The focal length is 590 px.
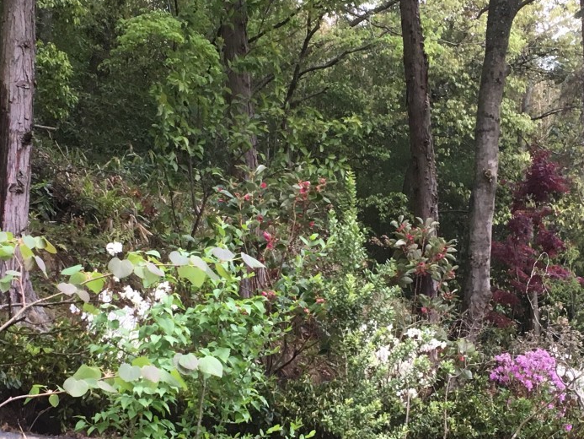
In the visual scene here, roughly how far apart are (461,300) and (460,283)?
4.34 meters

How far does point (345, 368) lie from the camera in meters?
3.19

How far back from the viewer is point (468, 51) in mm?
12833

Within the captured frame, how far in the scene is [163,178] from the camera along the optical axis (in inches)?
223

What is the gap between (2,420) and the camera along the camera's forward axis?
3.20 metres

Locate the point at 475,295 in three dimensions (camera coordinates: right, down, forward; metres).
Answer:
(1.98, 0.81, 6.27)

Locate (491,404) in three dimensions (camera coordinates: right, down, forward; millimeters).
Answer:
(1577, 1459, 4536)

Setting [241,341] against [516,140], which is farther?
[516,140]

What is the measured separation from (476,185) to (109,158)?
500cm

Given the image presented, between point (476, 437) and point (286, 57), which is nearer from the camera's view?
point (476, 437)

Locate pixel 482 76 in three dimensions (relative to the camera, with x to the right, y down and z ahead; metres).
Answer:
(2.22, -1.66, 6.96)

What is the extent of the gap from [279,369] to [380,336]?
49.2 inches

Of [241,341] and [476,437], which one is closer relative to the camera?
[241,341]

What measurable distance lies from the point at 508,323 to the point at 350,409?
235 inches

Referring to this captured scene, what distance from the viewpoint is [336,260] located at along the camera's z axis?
363cm

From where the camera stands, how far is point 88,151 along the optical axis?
8.55 meters

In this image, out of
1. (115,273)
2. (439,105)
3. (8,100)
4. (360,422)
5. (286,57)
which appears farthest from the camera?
(439,105)

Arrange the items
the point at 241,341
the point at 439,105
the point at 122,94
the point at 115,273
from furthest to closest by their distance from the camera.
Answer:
the point at 439,105 → the point at 122,94 → the point at 241,341 → the point at 115,273

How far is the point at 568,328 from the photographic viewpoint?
4968mm

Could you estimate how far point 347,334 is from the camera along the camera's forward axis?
2.98 meters

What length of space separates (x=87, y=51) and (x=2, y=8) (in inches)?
296

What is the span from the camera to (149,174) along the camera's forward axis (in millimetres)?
7345

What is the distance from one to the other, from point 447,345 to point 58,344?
2679 millimetres
